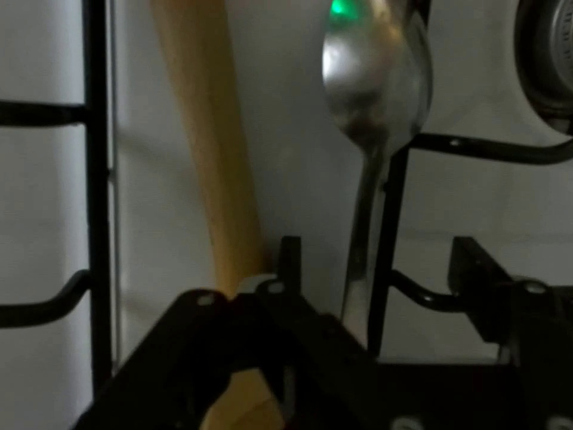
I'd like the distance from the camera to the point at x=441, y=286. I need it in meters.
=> 0.217
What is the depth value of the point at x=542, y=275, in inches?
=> 9.1
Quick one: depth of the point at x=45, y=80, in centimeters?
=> 15.7
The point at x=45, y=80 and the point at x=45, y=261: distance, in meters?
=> 0.067
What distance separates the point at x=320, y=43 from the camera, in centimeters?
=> 16.0
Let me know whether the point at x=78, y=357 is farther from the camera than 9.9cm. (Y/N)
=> Y
